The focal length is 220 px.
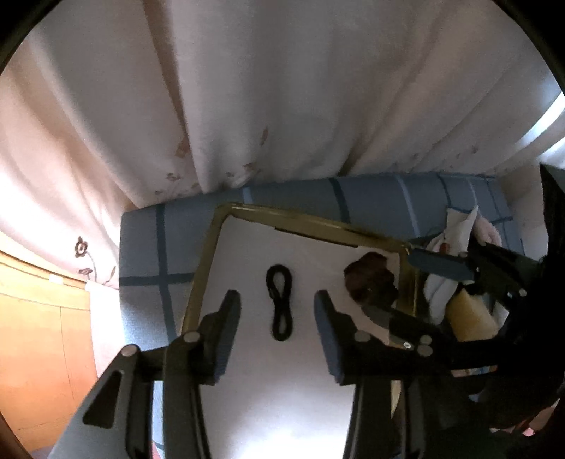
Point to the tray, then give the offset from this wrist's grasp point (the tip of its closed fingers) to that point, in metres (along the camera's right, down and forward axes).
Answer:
(201, 282), offset (-0.067, 0.001, 0.048)

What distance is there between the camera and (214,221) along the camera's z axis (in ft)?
0.593

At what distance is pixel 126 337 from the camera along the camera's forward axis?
0.177m

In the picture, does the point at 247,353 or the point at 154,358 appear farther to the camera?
the point at 247,353

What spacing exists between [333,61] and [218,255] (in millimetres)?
201

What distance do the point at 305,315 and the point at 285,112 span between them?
7.40 inches

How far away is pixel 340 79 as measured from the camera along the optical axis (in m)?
0.140

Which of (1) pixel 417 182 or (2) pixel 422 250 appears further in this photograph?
(1) pixel 417 182

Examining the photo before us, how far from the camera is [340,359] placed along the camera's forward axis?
6.6cm

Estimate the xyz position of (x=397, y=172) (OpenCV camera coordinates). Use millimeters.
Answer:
(172, -99, 263)

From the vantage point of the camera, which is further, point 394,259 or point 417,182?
point 417,182

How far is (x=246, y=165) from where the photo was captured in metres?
0.208

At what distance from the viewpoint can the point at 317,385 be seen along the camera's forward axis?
175 mm

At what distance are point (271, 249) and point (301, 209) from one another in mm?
58

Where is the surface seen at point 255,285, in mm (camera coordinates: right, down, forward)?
(-21, 42, 200)

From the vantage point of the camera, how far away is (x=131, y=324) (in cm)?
18.3

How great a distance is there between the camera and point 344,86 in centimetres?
14.7

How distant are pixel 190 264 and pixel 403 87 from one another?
27.7 centimetres
